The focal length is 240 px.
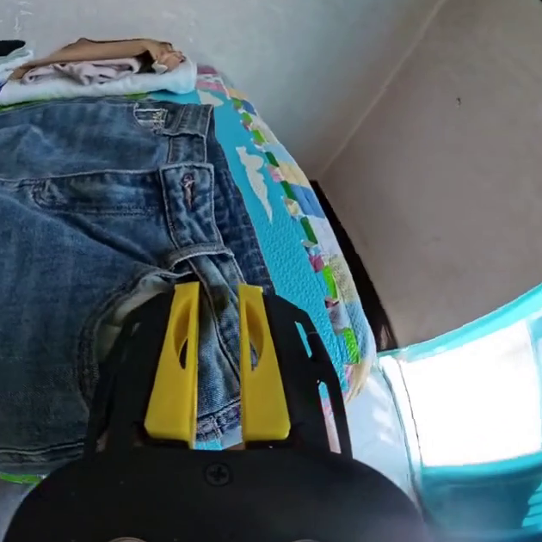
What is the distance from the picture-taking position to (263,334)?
88mm

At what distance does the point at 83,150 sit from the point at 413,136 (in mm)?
1293

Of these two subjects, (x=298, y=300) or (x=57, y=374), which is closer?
(x=57, y=374)

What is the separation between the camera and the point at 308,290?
302 millimetres

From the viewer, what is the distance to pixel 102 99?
348 millimetres

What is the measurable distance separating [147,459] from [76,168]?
1.041 feet

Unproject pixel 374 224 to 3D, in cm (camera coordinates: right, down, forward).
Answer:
(57.0, -25.5, 127.1)

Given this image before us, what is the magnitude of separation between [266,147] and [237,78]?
63.5 centimetres

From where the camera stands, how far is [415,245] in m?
1.069

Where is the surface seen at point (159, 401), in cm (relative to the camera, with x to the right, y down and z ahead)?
(-3.1, 3.8, 5.8)

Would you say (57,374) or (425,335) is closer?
(57,374)

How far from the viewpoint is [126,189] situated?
0.214 meters

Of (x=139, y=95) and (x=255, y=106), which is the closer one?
(x=139, y=95)

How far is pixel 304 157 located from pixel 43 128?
1318 mm

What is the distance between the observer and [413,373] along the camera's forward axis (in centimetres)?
107.3

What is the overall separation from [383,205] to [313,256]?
3.517 feet

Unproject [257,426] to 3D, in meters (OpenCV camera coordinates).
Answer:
(-0.002, 0.043, 0.058)

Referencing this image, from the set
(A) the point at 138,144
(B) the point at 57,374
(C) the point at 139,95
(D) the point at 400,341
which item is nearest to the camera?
(B) the point at 57,374

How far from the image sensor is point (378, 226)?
1.250 metres

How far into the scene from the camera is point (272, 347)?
0.273ft

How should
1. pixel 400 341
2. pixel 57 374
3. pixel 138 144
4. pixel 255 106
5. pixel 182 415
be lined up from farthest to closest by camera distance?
pixel 400 341 → pixel 255 106 → pixel 138 144 → pixel 57 374 → pixel 182 415

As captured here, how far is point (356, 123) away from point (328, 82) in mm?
345

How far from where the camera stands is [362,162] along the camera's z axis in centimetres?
125.1
